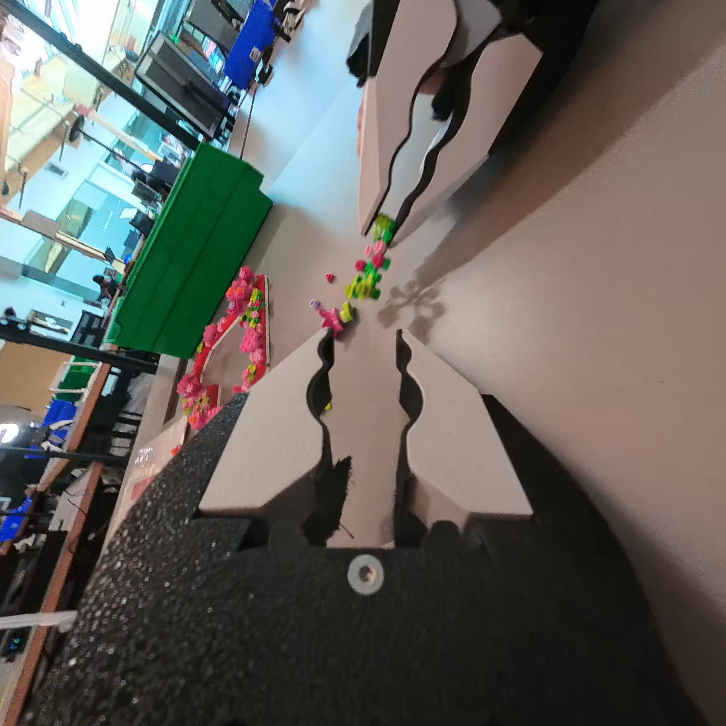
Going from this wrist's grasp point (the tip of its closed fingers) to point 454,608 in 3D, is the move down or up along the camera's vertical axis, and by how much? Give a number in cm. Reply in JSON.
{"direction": "down", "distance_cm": 5.2}

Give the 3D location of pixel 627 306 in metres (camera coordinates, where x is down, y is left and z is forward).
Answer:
(-0.019, -0.089, 0.103)

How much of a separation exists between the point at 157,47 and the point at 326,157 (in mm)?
1588

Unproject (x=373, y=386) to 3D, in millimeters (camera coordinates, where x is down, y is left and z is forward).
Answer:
(13, -6, 173)

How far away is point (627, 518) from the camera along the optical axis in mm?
86

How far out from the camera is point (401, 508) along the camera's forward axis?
5.35 inches

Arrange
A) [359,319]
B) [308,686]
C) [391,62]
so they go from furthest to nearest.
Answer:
[359,319] → [391,62] → [308,686]

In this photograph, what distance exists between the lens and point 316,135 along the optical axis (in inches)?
15.82

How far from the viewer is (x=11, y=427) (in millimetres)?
3067

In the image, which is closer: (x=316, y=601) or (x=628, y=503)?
(x=316, y=601)

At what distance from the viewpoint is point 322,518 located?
0.165 m

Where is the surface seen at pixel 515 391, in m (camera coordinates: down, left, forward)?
(0.011, -0.060, 0.119)

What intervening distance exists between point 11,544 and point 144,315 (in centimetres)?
388.6

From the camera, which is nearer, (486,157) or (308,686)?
(308,686)

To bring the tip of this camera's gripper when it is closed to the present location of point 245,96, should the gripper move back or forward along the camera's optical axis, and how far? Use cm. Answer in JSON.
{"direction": "forward", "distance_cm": 116.4}

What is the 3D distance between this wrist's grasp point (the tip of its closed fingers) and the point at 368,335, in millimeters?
39

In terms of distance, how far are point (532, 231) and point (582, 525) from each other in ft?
0.405

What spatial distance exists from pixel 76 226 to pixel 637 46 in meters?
7.030

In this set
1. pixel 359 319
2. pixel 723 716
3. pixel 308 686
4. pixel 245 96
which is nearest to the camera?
pixel 308 686

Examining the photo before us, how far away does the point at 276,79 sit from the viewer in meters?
0.870

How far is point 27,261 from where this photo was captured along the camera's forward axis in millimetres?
4894

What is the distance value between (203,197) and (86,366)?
6.173 ft

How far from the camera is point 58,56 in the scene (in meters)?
4.361

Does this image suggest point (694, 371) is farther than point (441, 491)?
Yes

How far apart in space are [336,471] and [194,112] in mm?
1802

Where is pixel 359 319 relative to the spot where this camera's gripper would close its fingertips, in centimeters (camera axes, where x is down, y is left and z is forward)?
(-1.4, 0.3, 5.2)

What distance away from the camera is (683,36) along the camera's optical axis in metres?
0.119
